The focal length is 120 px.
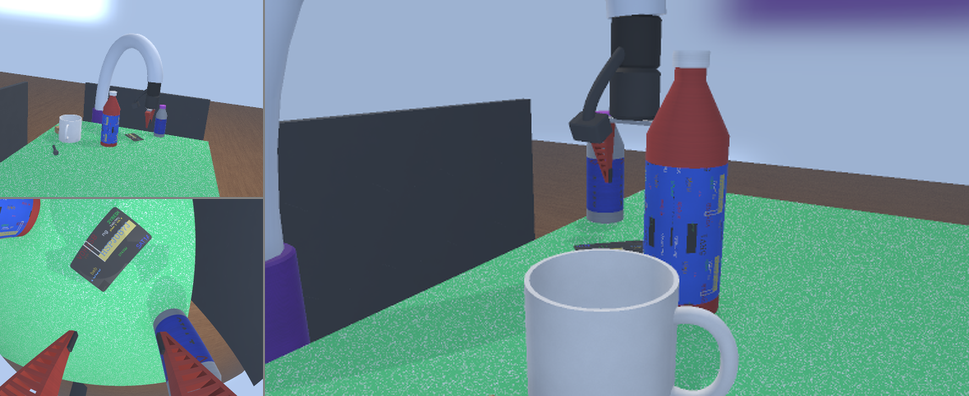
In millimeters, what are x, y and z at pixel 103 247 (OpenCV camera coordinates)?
(-30, -54, 117)

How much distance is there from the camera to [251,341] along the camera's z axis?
0.215m

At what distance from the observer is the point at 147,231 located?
11.1 cm

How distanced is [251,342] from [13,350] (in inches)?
31.21

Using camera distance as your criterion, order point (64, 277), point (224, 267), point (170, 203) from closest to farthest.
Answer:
point (170, 203) < point (64, 277) < point (224, 267)

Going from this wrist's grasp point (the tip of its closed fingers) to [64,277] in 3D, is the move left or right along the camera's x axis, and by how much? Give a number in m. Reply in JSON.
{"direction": "left", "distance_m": 0.073}

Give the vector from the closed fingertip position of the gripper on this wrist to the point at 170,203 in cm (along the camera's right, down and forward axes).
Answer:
(5.5, -13.2, 0.8)

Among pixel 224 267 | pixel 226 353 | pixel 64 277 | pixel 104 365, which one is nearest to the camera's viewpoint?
pixel 64 277

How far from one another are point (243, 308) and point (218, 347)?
1.636 meters

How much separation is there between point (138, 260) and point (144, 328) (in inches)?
3.84

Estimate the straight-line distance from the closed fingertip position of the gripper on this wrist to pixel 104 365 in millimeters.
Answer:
174

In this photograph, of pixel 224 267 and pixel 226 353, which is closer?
pixel 224 267

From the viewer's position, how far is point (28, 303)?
14.6 cm

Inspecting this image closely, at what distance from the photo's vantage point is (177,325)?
12.2 cm

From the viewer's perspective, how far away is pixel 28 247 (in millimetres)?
108

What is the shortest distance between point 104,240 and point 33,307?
0.526 ft

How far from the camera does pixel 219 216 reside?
29.4 cm

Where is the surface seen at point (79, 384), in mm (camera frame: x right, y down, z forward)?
(-979, 1624, 1627)

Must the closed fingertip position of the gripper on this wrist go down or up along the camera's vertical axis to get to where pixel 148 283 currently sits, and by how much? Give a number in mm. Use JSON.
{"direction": "up", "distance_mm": 46}

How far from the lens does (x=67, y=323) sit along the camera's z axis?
0.534ft

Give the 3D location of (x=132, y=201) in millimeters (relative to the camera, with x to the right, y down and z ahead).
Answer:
(2, -102, 95)

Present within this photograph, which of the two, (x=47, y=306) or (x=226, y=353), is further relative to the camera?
(x=226, y=353)

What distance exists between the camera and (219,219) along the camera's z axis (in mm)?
300

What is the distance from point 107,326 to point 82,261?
0.315 feet

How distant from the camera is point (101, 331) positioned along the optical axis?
170mm

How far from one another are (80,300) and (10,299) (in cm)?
17.0
